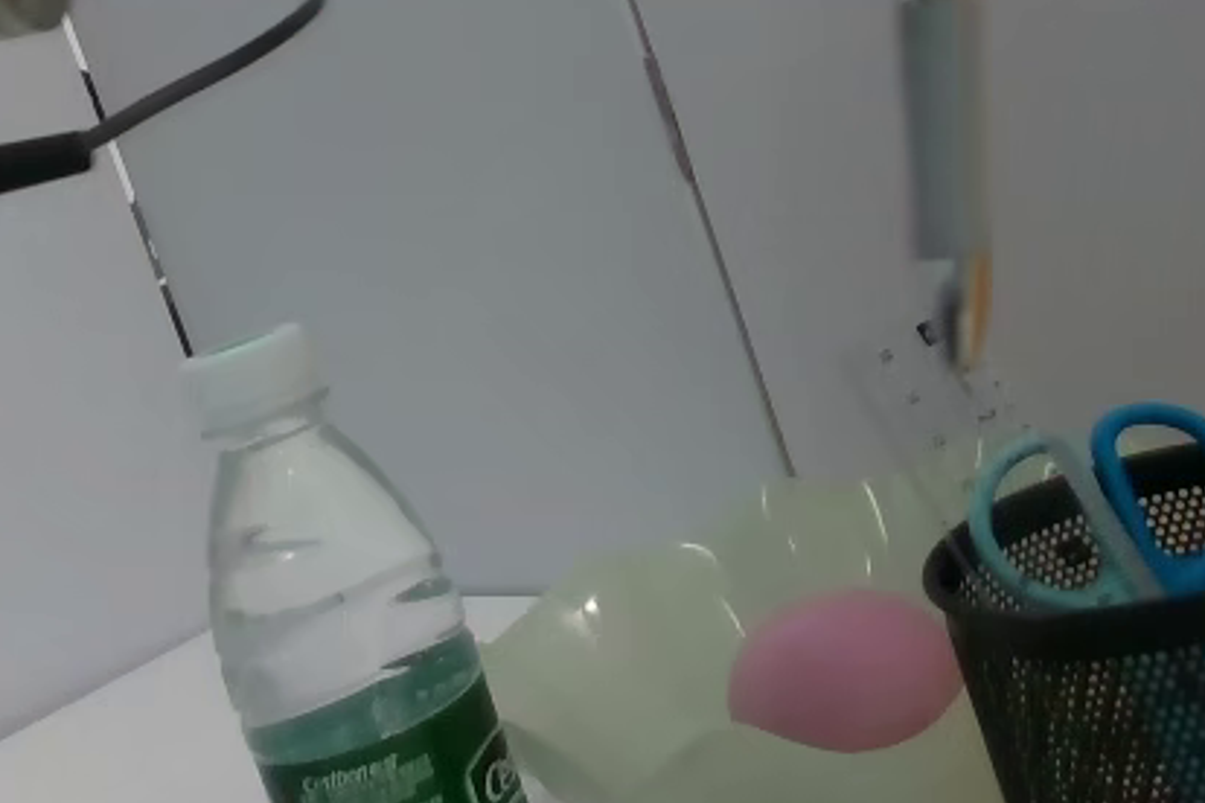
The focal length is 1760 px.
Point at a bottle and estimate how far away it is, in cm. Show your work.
Position in the image: (347, 656)
Opposite edges: (230, 697), (465, 618)
Apparent size = √((465 − 230)² + (697 − 618)²) = 248 px
True size ≈ 5.9 cm
Distance = focal length × true size / apparent size = 1760 × 5.9 / 248 = 41.9 cm
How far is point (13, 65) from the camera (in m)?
0.920
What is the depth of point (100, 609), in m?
0.903
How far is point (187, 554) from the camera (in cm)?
93.7
